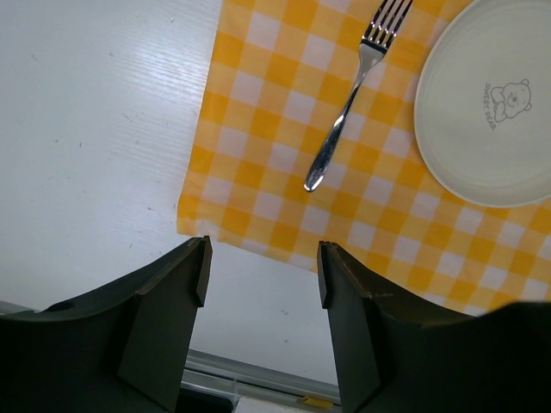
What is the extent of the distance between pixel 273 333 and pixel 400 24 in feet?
1.142

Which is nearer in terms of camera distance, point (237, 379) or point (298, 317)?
point (298, 317)

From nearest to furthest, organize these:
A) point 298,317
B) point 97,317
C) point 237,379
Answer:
point 97,317 → point 298,317 → point 237,379

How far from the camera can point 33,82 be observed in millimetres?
315

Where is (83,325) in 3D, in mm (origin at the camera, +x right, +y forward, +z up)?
(-34, 59, -20)

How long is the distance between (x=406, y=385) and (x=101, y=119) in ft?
1.147

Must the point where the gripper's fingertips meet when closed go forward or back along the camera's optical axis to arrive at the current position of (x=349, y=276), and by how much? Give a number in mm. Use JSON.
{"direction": "back", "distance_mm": 50}

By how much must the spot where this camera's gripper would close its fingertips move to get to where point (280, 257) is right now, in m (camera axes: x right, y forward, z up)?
(0.011, 0.202, -0.033)

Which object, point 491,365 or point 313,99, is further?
point 313,99

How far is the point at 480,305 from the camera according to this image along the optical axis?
1.230 ft

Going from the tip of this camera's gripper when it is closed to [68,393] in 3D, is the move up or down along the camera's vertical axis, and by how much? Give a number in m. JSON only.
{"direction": "down", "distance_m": 0.016}

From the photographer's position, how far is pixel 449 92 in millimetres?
315

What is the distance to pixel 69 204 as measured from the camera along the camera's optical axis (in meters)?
0.351

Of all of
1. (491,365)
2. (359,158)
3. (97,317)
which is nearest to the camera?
(491,365)

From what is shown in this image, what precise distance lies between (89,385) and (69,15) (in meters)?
0.347

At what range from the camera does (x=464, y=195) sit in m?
0.328

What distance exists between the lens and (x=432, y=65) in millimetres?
305

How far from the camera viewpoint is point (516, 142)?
0.330 m

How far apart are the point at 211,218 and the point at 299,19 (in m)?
0.199

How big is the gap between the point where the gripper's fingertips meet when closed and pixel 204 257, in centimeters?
2.6

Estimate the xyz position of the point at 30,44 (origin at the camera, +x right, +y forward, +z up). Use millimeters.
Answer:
(-224, 306, 151)

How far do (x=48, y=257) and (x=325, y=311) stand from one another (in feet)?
1.036

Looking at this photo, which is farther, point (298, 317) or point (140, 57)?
point (298, 317)

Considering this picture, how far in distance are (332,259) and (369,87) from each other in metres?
0.243

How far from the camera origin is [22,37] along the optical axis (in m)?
0.304

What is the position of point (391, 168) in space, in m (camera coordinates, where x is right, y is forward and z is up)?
(0.116, 0.338, 0.042)

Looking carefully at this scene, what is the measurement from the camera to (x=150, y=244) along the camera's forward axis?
0.366 meters
